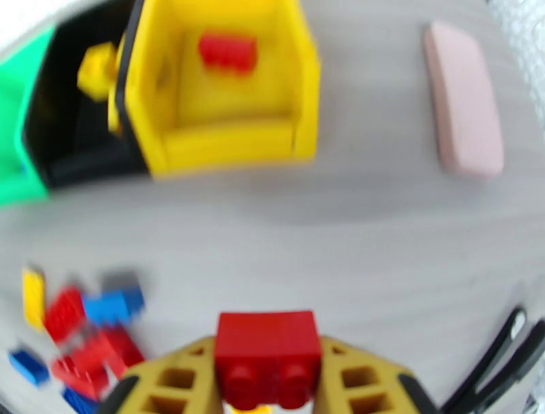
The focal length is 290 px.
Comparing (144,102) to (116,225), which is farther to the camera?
(116,225)

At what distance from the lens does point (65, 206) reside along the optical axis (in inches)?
9.11

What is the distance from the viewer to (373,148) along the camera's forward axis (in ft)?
0.731

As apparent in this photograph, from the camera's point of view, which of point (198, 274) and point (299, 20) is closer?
point (299, 20)

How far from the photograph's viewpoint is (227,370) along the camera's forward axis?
0.226 feet

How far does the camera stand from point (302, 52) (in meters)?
0.152

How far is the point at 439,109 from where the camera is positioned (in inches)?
8.52

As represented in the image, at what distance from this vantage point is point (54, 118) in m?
0.196

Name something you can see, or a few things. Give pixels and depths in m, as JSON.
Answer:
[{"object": "red brick", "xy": [268, 347], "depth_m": 0.071}, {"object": "yellow bin", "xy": [225, 143], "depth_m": 0.184}]

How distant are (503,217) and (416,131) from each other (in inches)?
5.20

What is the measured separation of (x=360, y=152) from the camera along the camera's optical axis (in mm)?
223

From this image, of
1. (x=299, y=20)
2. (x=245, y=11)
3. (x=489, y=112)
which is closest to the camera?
(x=299, y=20)

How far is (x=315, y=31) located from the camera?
9.36 inches

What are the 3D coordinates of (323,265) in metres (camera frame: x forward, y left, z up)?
(0.215, -0.041, -0.043)

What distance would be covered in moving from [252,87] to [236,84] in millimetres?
15

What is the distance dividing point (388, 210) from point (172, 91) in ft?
0.671

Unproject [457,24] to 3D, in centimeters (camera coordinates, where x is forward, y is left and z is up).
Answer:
(23.6, -24.3, 24.1)

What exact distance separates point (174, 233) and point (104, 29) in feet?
0.731
